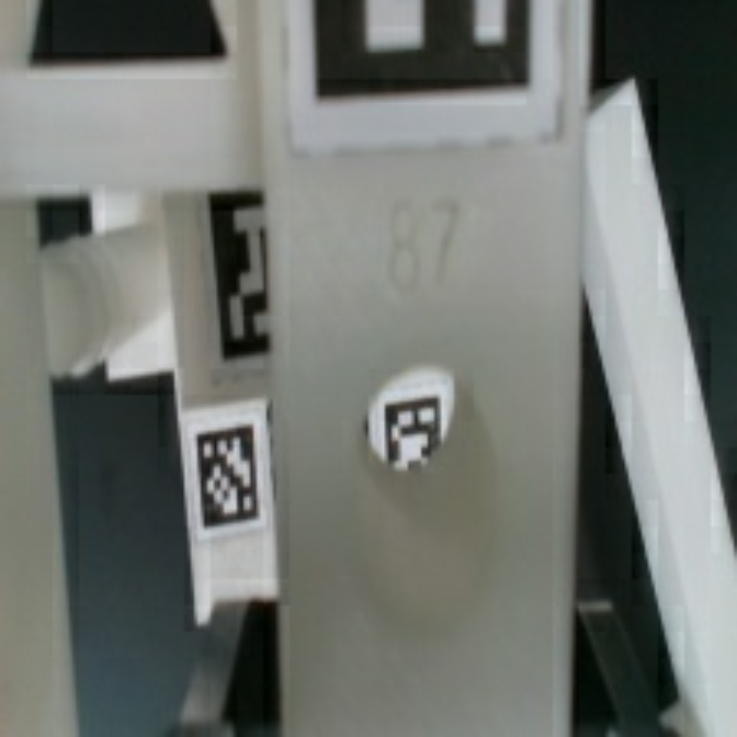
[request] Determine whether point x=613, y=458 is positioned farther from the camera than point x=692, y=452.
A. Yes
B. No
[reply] A
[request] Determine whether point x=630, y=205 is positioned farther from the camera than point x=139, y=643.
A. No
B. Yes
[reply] A
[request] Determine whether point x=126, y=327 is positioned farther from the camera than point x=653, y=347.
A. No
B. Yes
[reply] A
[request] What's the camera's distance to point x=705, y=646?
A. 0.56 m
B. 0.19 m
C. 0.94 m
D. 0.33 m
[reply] B
